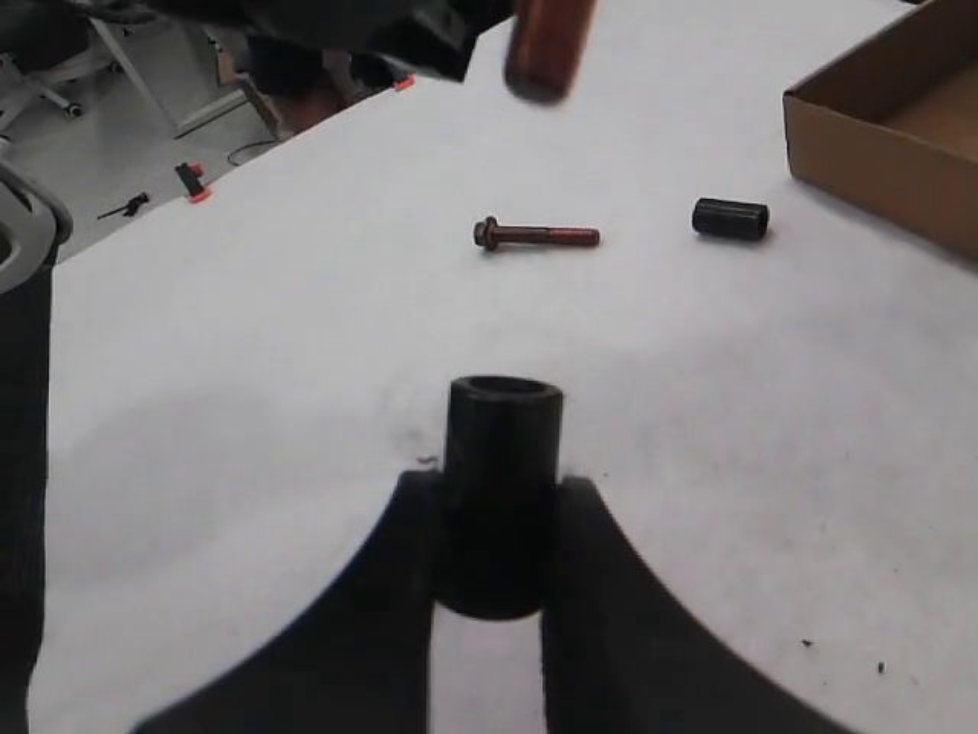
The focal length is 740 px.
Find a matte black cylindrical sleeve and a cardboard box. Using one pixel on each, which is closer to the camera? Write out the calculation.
Matte black cylindrical sleeve: pixel (505, 461), depth ≈ 10.7 cm
Cardboard box: pixel (894, 113), depth ≈ 39.0 cm
Comparison: 10.7 < 39.0
Answer: matte black cylindrical sleeve
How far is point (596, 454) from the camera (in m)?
0.310
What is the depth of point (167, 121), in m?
2.376
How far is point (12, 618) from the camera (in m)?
0.355
